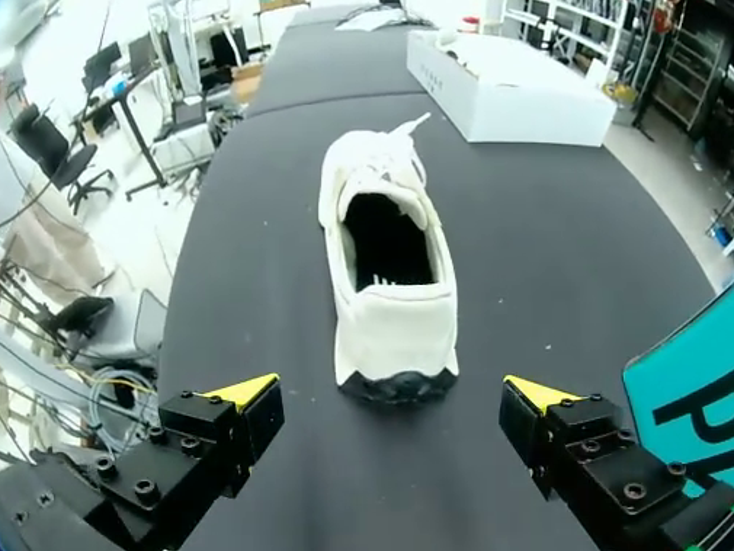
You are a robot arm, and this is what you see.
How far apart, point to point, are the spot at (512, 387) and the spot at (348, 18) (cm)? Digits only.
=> 157.1
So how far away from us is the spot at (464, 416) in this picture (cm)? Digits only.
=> 20.3
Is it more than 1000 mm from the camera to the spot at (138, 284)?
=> yes
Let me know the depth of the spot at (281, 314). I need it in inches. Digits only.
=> 10.4
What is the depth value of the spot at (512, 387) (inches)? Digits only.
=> 3.6
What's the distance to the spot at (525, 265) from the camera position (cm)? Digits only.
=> 27.7
